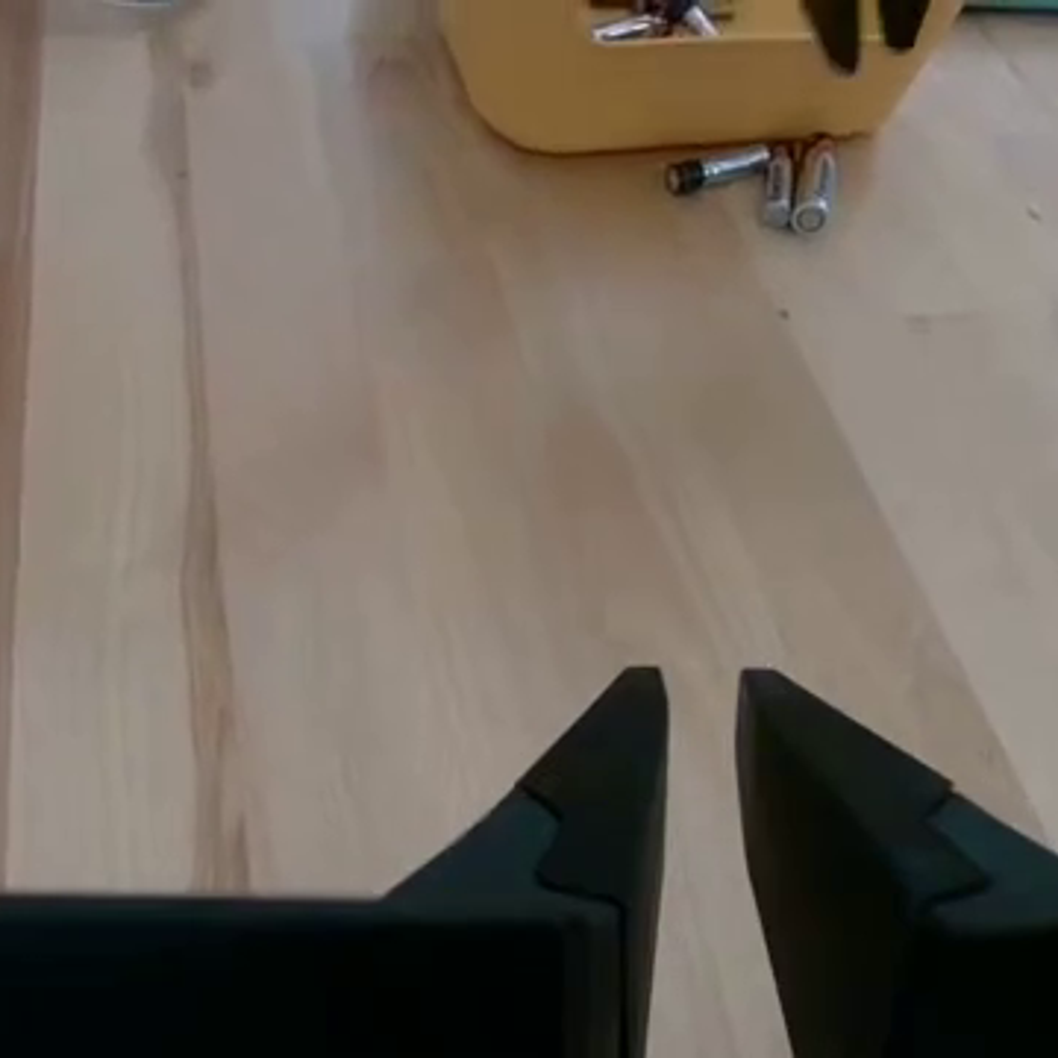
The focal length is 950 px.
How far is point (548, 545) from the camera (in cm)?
25.0
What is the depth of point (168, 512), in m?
0.24
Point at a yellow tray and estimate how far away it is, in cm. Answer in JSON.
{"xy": [571, 98], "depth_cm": 31.6}
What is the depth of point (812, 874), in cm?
7.8
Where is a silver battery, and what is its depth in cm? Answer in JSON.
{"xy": [815, 207], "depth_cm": 33.9}
